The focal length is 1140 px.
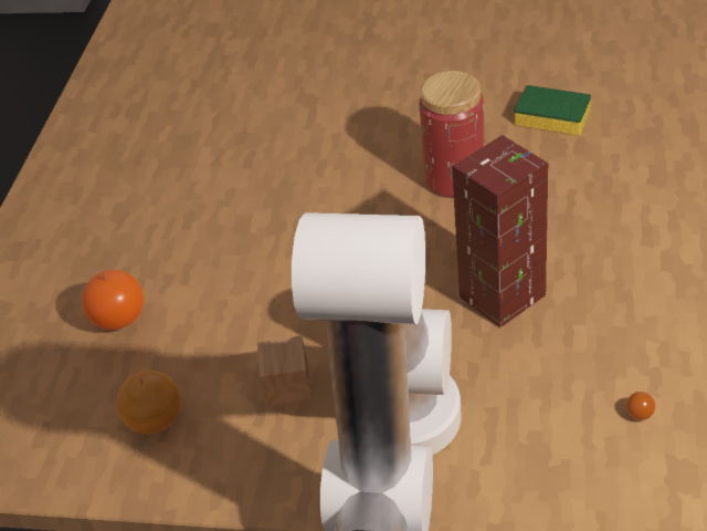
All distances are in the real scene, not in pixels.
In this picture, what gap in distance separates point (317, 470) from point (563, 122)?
1.943 feet

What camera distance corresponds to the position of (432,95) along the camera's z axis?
52.30 inches

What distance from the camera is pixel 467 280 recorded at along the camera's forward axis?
49.33 inches

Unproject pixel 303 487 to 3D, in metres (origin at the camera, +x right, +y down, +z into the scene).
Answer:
(-0.050, 0.220, 1.128)

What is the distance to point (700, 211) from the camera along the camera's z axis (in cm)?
134.7

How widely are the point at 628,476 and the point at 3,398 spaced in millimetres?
671

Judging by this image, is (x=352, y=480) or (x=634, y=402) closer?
(x=352, y=480)

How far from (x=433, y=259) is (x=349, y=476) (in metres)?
0.41

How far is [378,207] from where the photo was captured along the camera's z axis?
4.638 ft

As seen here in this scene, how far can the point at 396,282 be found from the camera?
825mm

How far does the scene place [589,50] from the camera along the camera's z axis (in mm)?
1604

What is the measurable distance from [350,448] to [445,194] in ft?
1.71

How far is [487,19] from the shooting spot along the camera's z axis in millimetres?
1687

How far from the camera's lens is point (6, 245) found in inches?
56.60

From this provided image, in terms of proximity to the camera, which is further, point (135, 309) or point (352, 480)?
point (135, 309)

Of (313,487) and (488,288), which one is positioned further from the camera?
(488,288)

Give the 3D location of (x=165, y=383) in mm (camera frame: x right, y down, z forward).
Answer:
(-194, 121, 1173)
